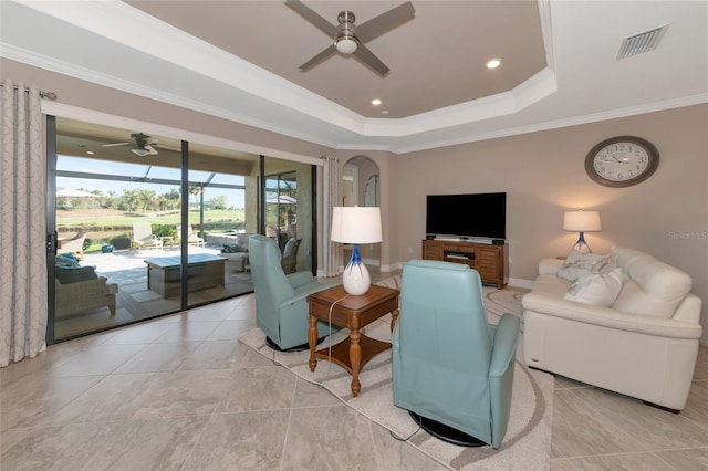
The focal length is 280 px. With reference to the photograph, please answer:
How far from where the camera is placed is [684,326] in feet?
5.77

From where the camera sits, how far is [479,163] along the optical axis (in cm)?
522

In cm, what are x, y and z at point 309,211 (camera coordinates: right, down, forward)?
(-90, -48, 558)

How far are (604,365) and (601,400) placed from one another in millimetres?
246

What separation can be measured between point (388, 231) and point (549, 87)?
368 cm

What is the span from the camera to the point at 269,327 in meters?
2.62

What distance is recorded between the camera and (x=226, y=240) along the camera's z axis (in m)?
4.29

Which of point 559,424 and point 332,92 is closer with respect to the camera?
point 559,424

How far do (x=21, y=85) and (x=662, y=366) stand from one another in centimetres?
544

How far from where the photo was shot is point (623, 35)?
2230 mm

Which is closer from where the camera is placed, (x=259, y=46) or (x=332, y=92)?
(x=259, y=46)

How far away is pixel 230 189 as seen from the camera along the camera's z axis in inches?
168

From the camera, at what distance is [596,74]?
2863mm

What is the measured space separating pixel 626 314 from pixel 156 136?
4.90 m

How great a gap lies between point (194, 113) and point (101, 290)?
2.41 meters

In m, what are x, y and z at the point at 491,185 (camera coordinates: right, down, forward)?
(2.54, -0.93, 5.10)

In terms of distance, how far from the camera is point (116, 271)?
325 centimetres

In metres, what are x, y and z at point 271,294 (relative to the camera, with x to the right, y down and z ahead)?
(-0.73, 0.53, 2.46)

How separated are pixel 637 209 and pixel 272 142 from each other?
5437 millimetres

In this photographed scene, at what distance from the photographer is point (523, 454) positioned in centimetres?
152

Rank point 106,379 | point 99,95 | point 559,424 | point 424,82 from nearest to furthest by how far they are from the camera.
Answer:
point 559,424 < point 106,379 < point 99,95 < point 424,82

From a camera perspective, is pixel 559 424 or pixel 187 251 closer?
pixel 559 424

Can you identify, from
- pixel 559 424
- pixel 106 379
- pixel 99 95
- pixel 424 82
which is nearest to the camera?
pixel 559 424
